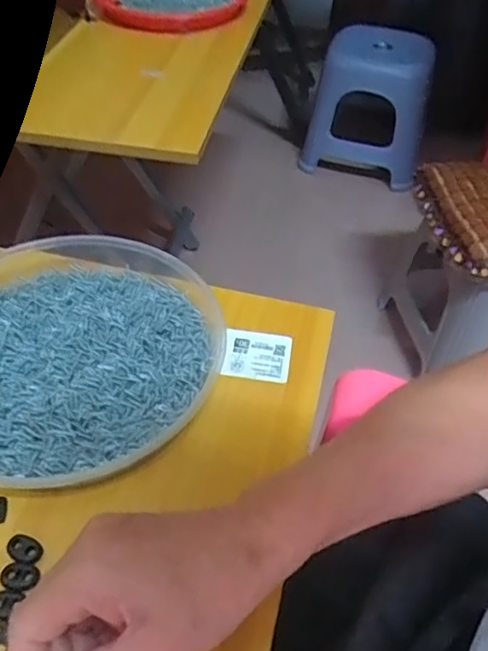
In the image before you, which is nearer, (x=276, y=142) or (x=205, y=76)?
(x=205, y=76)

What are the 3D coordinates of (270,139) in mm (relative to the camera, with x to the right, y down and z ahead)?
(73, -503, 1568)

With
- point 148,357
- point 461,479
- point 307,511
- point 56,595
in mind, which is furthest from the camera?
point 148,357

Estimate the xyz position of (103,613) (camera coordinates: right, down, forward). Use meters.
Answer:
(-0.061, 0.126, 0.255)

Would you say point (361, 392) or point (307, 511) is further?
point (361, 392)

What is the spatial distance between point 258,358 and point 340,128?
114.1 cm

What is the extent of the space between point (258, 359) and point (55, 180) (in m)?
0.663

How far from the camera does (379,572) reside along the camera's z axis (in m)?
0.416

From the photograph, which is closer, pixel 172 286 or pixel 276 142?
pixel 172 286

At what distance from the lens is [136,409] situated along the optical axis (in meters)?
0.414

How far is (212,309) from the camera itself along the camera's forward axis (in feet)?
1.496

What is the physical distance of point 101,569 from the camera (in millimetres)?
253

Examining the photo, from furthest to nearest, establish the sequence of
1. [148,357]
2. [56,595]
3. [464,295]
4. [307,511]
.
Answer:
[464,295], [148,357], [307,511], [56,595]

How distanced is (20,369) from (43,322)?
4.9 centimetres

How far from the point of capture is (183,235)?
1.310 metres

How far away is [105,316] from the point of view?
46.5 centimetres

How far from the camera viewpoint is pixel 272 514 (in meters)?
0.294

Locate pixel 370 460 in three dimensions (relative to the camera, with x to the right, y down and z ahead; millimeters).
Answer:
(71, 76, 323)

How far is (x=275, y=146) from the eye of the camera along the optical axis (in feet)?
5.140

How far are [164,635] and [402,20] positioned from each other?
1.804 m

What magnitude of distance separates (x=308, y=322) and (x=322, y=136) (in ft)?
3.656

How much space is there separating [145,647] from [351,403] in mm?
245

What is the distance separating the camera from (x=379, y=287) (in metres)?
1.266
